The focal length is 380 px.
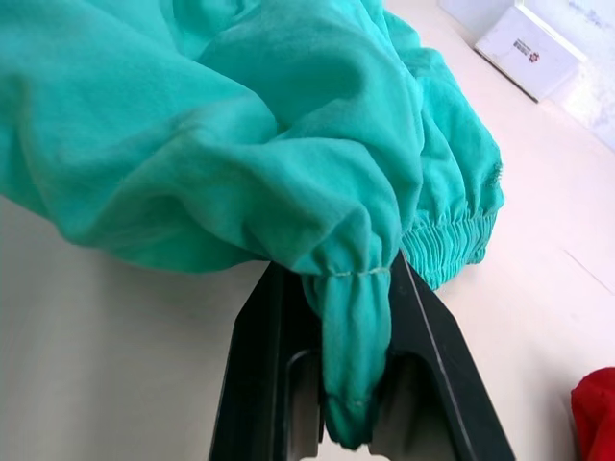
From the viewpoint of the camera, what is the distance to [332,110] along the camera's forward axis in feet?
0.216

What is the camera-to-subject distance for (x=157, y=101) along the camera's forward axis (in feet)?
0.216

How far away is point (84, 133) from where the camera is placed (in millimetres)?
63

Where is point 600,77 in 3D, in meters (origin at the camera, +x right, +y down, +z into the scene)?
(0.417, -0.214, 0.533)

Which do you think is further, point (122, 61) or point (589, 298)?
point (589, 298)

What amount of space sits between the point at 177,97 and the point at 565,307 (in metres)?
0.248

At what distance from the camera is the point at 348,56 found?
0.070 m

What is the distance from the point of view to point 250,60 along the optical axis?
84mm

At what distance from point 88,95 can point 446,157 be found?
11.4 cm

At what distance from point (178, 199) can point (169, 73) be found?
2.3cm

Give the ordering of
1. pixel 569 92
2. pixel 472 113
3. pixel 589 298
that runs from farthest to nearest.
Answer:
pixel 569 92, pixel 589 298, pixel 472 113

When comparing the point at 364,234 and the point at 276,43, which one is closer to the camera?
the point at 364,234

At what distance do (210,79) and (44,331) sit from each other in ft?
0.257

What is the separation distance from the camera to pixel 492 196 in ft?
0.518

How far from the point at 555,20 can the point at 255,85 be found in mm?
645

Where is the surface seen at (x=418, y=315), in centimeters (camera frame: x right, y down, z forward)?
(1.8, 1.5, 6.2)

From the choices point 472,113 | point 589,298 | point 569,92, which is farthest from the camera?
point 569,92

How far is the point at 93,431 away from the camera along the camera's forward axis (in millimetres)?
89

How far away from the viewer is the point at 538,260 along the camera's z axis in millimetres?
245

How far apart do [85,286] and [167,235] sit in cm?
5.4

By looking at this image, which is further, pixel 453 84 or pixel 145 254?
pixel 453 84

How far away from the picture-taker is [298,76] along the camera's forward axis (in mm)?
76

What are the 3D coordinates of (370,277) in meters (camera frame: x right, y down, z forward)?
(0.010, 0.008, 0.060)
